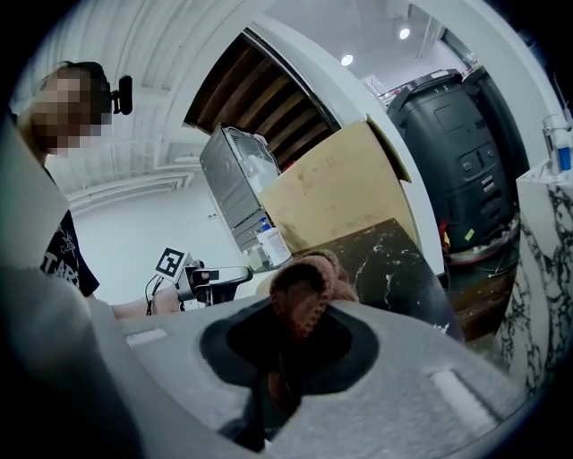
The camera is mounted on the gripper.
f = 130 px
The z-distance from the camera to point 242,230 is 1.151 m.
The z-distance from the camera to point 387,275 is 0.176 m.
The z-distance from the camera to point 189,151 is 1.798 m.
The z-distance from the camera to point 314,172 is 0.465 m.
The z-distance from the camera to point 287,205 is 0.564 m.
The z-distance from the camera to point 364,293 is 0.171 m.
